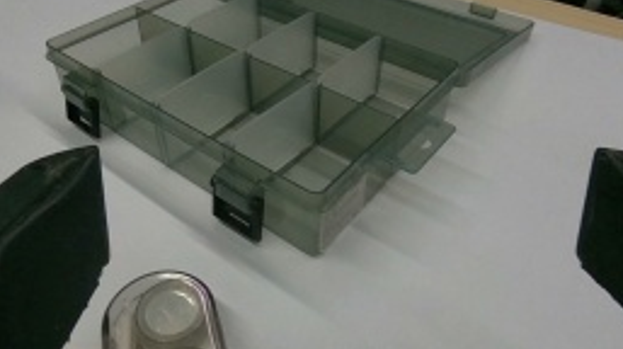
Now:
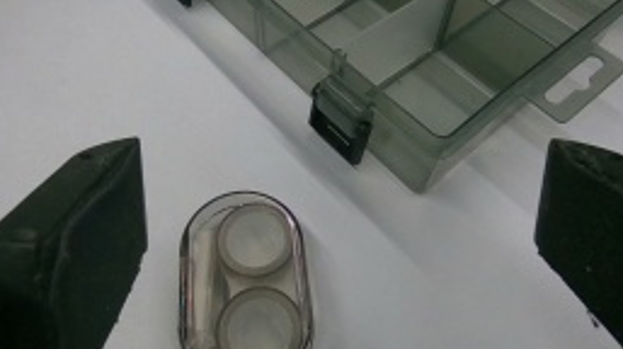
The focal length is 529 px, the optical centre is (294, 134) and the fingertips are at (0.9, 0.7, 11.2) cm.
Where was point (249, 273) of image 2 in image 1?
[168, 340]
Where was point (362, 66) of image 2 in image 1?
[249, 153]
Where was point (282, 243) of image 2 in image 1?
[196, 310]
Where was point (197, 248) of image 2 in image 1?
[118, 330]
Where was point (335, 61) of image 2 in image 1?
[226, 153]
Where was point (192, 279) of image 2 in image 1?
out of view
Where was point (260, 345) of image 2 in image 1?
out of view
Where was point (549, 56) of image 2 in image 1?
[392, 128]
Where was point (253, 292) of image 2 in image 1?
out of view
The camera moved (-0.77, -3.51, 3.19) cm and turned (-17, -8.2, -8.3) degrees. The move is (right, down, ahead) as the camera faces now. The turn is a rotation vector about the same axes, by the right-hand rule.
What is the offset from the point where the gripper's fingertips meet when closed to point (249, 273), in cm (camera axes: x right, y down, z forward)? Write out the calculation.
In image 1: (168, 340)
Lens distortion: small
Without the rotation = (168, 340) rotated by (17, 8.2, 8.3) degrees = (236, 158)
Shift in y = 158 - 273 = -115 px
Pixels from centre = 158 - 134 = 24 px
Depth = (focal length * move down - pixels from centre * move ahead) / shift = (529 * (-3.51) - 24 * 3.19) / (-115) = (-1856.79 - 76.56) / (-115) = -1933.35 / (-115) = 16.8 cm
Right of the camera = (x - centre x) * depth / focal length = (249 - 294) * 16.8 / 529 = -1.4 cm
Down from the camera = (y - centre y) * depth / focal length = (273 - 134) * 16.8 / 529 = 4.4 cm
Offset = (right, down, depth) - fingertips = (-1.4, 4.4, 16.8) - (0.9, 0.7, 11.2) = (-2.3, 3.7, 5.6) cm
Would closing now pinch that exact spot? no
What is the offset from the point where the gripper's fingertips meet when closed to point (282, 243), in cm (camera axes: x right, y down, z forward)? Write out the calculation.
In image 1: (196, 310)
Lens distortion: small
Without the rotation = (196, 310) rotated by (17, 8.2, 8.3) degrees = (264, 136)
Shift in y = 136 - 243 = -107 px
Pixels from centre = 136 - 134 = 2 px
Depth = (focal length * move down - pixels from centre * move ahead) / shift = (529 * (-3.51) - 2 * 3.19) / (-107) = (-1856.79 - 6.38) / (-107) = -1863.17 / (-107) = 17.4 cm
Right of the camera = (x - centre x) * depth / focal length = (282 - 294) * 17.4 / 529 = -0.4 cm
Down from the camera = (y - centre y) * depth / focal length = (243 - 134) * 17.4 / 529 = 3.6 cm
Offset = (right, down, depth) - fingertips = (-0.4, 3.6, 17.4) - (0.9, 0.7, 11.2) = (-1.3, 2.9, 6.2) cm
Would closing now pinch that exact spot? no
